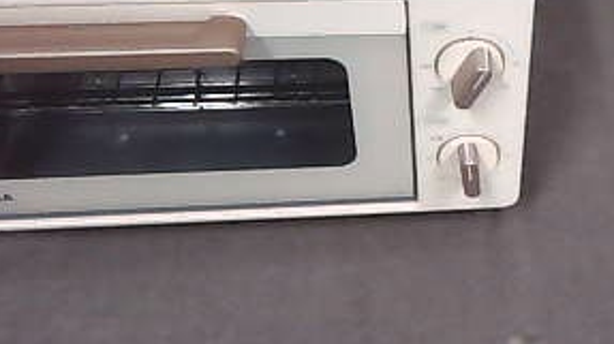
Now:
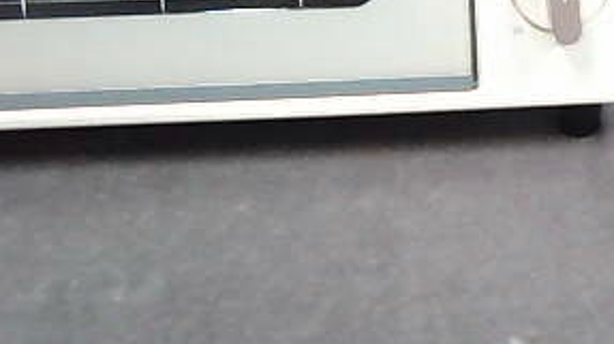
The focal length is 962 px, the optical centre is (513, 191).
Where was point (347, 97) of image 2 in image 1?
[331, 209]
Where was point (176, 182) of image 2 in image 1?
[220, 252]
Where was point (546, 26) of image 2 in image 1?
[460, 177]
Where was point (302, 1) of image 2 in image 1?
[304, 162]
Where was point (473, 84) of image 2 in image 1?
[415, 199]
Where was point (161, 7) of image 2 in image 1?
[214, 167]
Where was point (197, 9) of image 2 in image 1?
[237, 168]
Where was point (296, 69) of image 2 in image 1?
[298, 194]
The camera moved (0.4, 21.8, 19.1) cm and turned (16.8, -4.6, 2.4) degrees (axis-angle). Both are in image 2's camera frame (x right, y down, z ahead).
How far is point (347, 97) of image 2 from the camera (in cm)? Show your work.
Same point in image 1: (331, 209)
Lens distortion: small
Without the rotation = (331, 209) rotated by (-16.8, 4.6, -2.4) degrees = (410, 506)
Parallax in y = 506 - 97 = 409 px
Pixels from centre = 506 - 191 = 315 px
Depth = (focal length * move down - pixels from centre * move ahead) / parallax = (962 * 21.8 - 315 * 19.1) / 409 = (20971.6 - 6016.5) / 409 = 14955.1 / 409 = 36.6 cm
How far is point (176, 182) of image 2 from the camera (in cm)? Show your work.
Same point in image 1: (220, 252)
Lens distortion: small
Without the rotation = (220, 252) rotated by (-16.8, 4.6, -2.4) degrees = (296, 556)
Parallax in y = 556 - 182 = 374 px
Pixels from centre = 556 - 191 = 365 px
Depth = (focal length * move down - pixels from centre * move ahead) / parallax = (962 * 21.8 - 365 * 19.1) / 374 = (20971.6 - 6971.5) / 374 = 14000.1 / 374 = 37.4 cm
